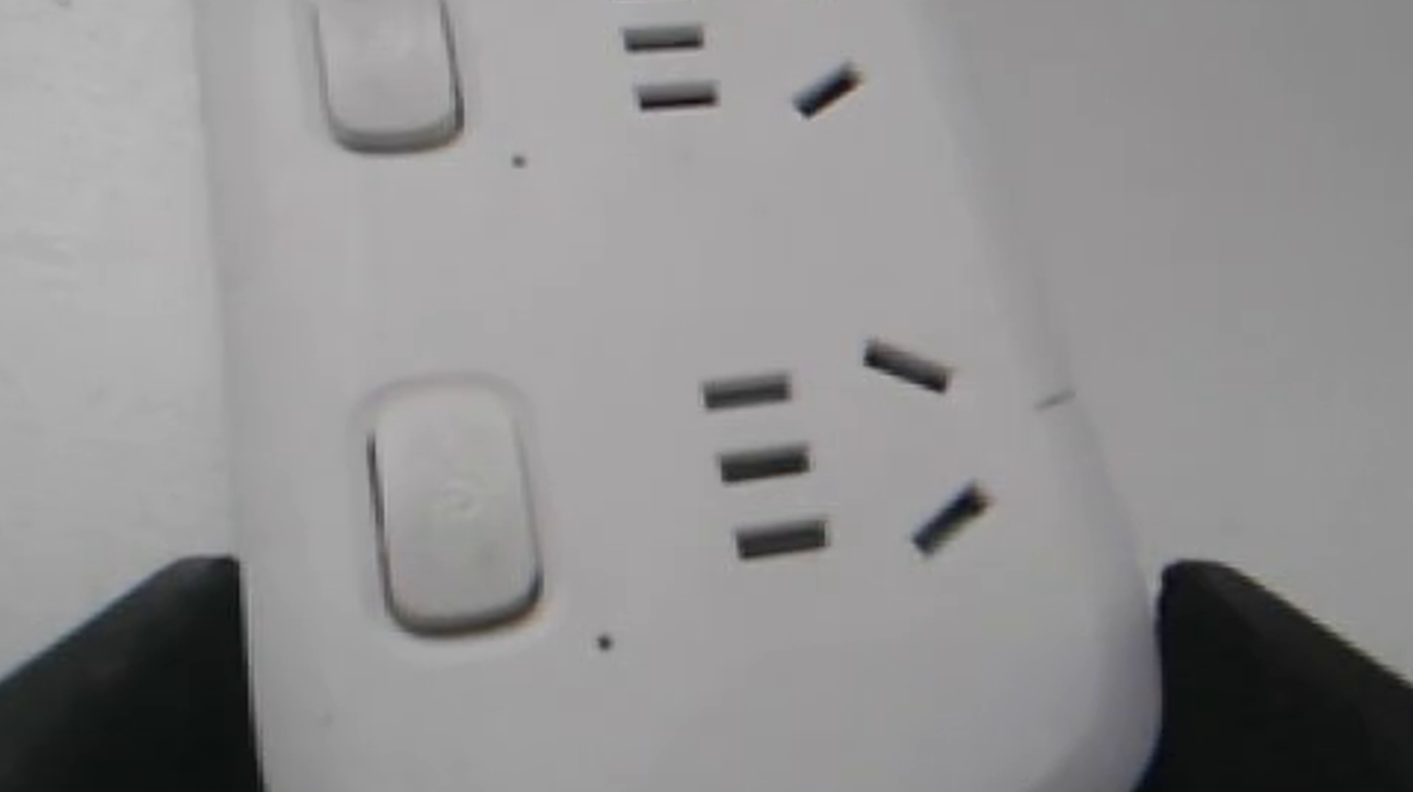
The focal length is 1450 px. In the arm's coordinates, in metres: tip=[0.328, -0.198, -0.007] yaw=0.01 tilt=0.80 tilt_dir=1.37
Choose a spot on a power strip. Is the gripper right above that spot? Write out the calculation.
Power strip: at (672, 226)
Where the gripper would land: (712, 726)
Offset right in the picture ~ -0.007 m
Offset up in the picture ~ 0.040 m
Picture right, in the arm's axes = (cos(yaw), sin(yaw)) = (cos(0.01), sin(0.01)) = (1.000, 0.010)
Picture up, in the arm's axes = (-sin(yaw), cos(yaw)) = (-0.010, 1.000)
Move = offset right * picture right + offset up * picture up = -0.007 * (1.000, 0.010) + 0.040 * (-0.010, 1.000) = (-0.007, 0.040) m
Target = tip + move = (0.328, -0.198) + (-0.007, 0.040) = (0.321, -0.158) m
Distance to move = sqrt((-0.007)**2 + 0.040**2) = 0.041 m
Lined up (within 0.02 m)? 0.041 >= 0.02, so no
